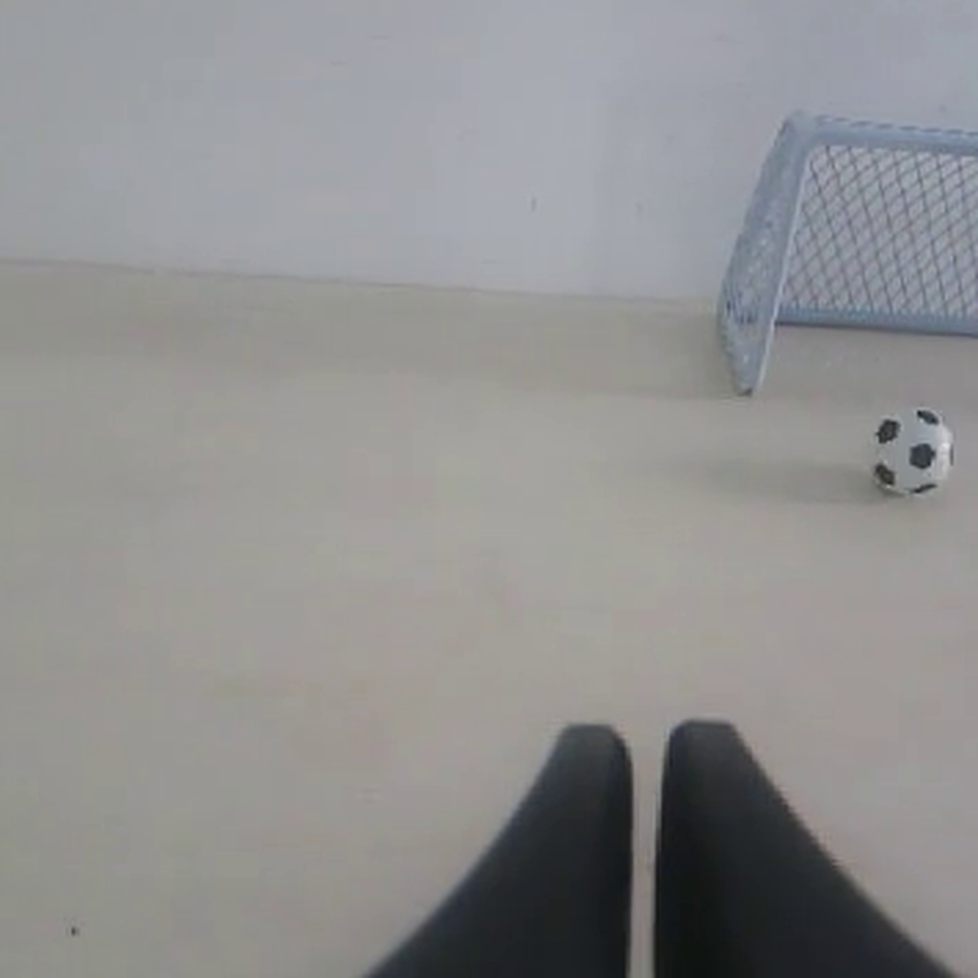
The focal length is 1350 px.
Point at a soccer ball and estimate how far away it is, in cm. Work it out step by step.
Position in the image: (916, 447)
Edge pixels: (913, 409), (913, 494)
Apparent size = 494 − 409 = 85 px
Real size ≈ 3.4 cm
Distance = focal length × real size ÷ apparent size = 1350 × 3.4 ÷ 85 = 54.0 cm
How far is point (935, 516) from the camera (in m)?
0.549
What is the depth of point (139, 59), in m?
0.625
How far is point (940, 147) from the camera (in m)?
0.606
